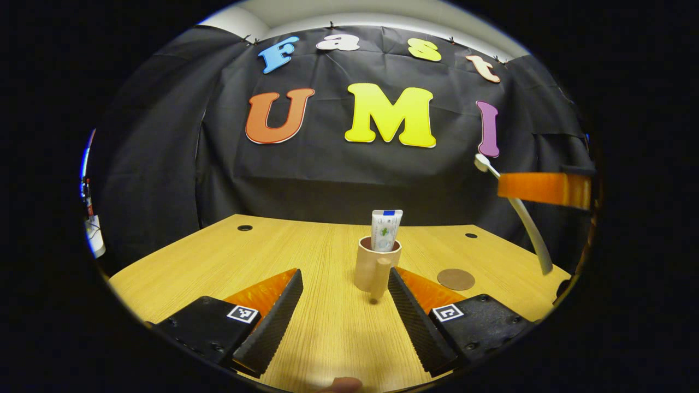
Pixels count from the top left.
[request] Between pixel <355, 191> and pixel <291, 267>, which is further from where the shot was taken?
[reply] pixel <355, 191>
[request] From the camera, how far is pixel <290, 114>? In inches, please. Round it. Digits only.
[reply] 22
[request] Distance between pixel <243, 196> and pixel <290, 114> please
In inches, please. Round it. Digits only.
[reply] 16
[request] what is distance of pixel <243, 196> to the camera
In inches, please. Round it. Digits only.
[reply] 24
